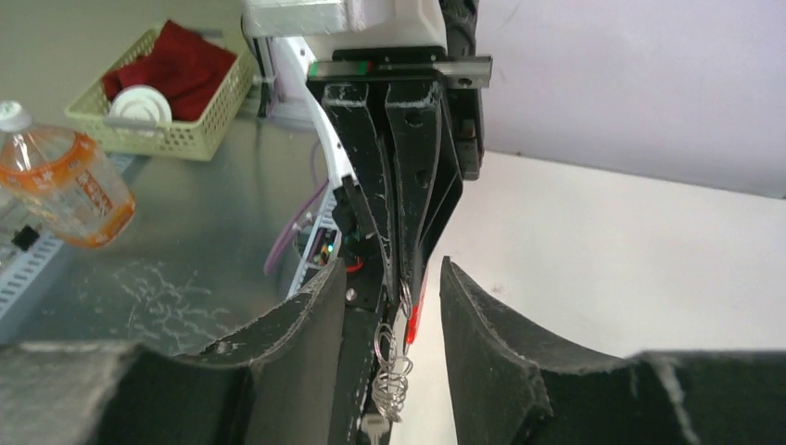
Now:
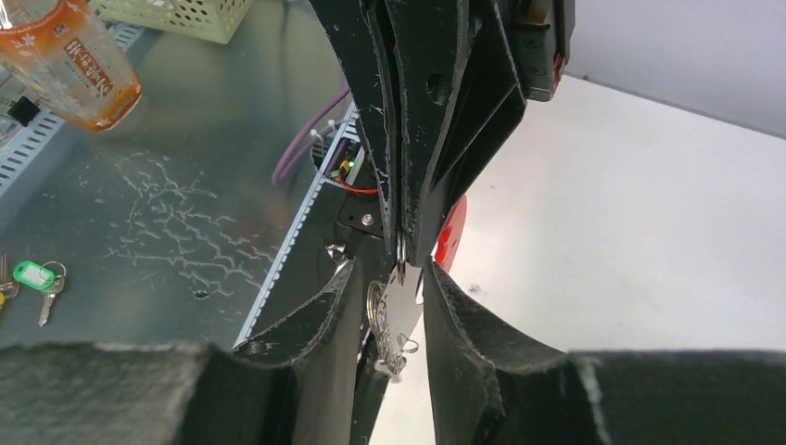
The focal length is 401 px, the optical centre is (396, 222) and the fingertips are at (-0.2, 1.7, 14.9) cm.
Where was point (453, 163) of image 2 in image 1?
[427, 229]
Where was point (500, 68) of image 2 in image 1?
[449, 163]
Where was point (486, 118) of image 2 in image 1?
[443, 195]
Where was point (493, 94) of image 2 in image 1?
[446, 179]
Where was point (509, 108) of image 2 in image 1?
[455, 187]
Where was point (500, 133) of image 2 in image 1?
[450, 205]
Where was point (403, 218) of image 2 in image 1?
[402, 268]
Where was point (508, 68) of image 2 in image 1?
[454, 162]
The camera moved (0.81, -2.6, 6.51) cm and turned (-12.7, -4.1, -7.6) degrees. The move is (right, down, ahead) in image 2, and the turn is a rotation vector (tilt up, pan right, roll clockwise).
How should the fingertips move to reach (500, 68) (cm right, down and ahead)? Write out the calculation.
Match in image 1: (449, 163)
Lens distortion: small
Without the rotation = (449, 163) rotated by (12.7, 4.1, 7.6) degrees = (497, 77)
Shift in y = 77 - 68 = 9 px, too small to triangulate
Estimated depth ≈ 13.1 cm
Right of the camera = (x - centre x) · depth / focal length = (500 - 396) · 13.1 / 401 = 3.4 cm
Down from the camera = (y - centre y) · depth / focal length = (68 - 222) · 13.1 / 401 = -5.0 cm
Offset = (right, down, depth) - fingertips = (3.4, -5.0, 13.1) - (-0.2, 1.7, 14.9) = (3.6, -6.7, -1.8) cm
Between the fingers? no
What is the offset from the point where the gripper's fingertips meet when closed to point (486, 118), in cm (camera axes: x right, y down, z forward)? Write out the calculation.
Match in image 1: (443, 195)
Lens distortion: small
Without the rotation = (443, 195) rotated by (12.7, 4.1, 7.6) degrees = (484, 111)
Shift in y = 111 - 118 = -7 px, too small to triangulate
Estimated depth ≈ 14.3 cm
Right of the camera = (x - centre x) · depth / focal length = (486 - 396) · 14.3 / 401 = 3.2 cm
Down from the camera = (y - centre y) · depth / focal length = (118 - 222) · 14.3 / 401 = -3.7 cm
Offset = (right, down, depth) - fingertips = (3.2, -3.7, 14.3) - (-0.2, 1.7, 14.9) = (3.4, -5.4, -0.6) cm
Between the fingers? no
